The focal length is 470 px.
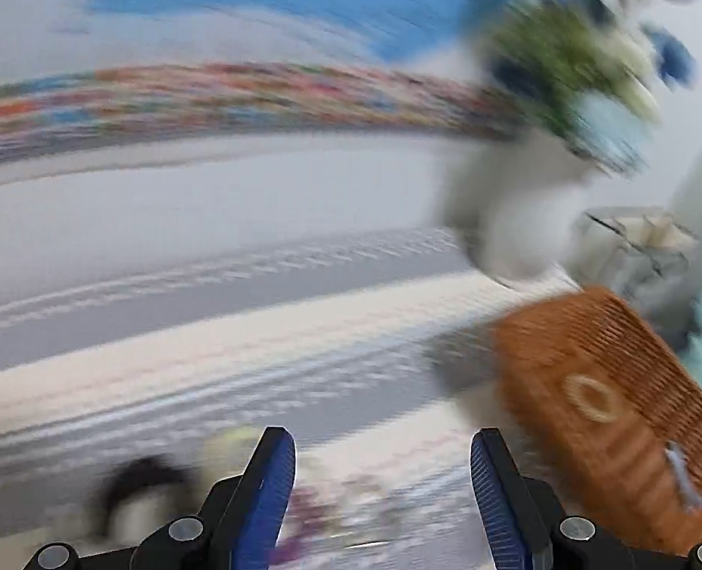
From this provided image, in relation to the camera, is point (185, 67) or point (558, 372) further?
point (558, 372)

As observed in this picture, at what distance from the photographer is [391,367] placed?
0.367 metres

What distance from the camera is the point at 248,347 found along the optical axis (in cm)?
34.7

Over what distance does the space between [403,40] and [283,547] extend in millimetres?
376

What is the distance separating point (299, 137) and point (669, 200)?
789 millimetres

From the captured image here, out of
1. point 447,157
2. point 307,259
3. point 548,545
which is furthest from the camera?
point 447,157

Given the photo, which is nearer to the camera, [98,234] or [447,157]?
[98,234]

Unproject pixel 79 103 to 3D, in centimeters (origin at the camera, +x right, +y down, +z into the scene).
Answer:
(-18.5, -12.5, 26.1)

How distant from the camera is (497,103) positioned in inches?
16.99

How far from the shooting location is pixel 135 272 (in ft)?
1.188

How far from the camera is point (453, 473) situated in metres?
0.304

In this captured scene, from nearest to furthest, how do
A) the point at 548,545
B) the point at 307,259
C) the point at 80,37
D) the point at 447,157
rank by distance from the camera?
the point at 548,545 → the point at 80,37 → the point at 307,259 → the point at 447,157

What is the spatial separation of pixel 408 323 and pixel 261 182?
176 millimetres

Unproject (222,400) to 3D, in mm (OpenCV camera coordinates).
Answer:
(-91, 79, 311)

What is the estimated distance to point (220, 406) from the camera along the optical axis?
0.307m

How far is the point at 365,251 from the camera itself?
45.3cm

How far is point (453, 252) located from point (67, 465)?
0.416m

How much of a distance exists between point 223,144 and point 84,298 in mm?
163

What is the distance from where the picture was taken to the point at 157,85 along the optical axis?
11.11 inches

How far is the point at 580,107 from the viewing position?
341 mm

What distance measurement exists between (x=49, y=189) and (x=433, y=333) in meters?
0.339

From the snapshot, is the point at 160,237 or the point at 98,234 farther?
the point at 160,237

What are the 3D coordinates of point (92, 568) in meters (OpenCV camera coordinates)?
(-0.049, 0.051, 0.065)
